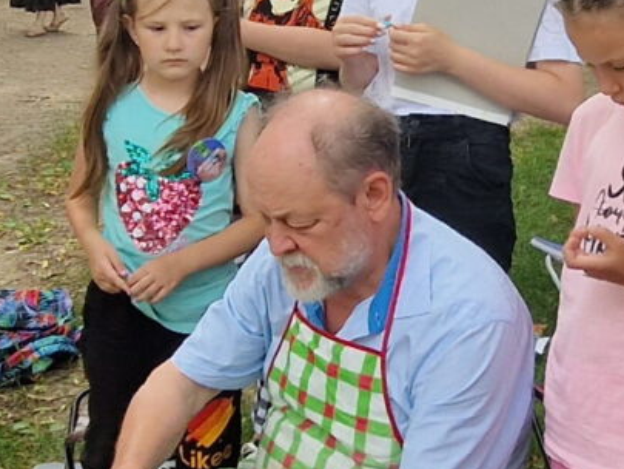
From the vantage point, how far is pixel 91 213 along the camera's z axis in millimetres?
3348

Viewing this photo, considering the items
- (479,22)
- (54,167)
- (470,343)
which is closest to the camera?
(470,343)

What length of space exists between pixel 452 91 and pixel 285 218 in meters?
0.89

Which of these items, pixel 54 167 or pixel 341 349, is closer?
pixel 341 349

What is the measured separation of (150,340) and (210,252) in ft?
0.96

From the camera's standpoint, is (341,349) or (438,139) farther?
(438,139)

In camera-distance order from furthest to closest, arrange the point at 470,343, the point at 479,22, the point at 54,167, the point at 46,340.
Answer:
the point at 54,167 > the point at 46,340 > the point at 479,22 > the point at 470,343

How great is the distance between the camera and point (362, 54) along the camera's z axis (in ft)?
10.2

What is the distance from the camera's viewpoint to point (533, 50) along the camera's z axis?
293cm

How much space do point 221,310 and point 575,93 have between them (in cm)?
99

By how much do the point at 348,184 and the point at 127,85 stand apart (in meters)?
1.28

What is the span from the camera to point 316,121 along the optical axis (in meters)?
2.20

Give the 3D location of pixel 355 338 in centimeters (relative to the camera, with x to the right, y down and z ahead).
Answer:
(7, 18, 226)

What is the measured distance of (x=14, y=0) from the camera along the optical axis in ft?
39.8

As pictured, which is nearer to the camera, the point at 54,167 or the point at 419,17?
the point at 419,17

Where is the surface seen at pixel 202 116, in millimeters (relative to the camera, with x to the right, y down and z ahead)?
(-260, -281, 3197)

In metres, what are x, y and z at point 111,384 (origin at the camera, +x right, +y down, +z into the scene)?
(-0.48, 0.36, 3.26)

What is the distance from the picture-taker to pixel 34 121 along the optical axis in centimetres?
876

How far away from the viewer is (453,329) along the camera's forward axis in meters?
2.18

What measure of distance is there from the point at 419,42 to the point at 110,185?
2.97 ft

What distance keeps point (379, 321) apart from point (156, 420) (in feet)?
1.54

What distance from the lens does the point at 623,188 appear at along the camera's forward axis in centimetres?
228

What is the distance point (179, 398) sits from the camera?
246 cm
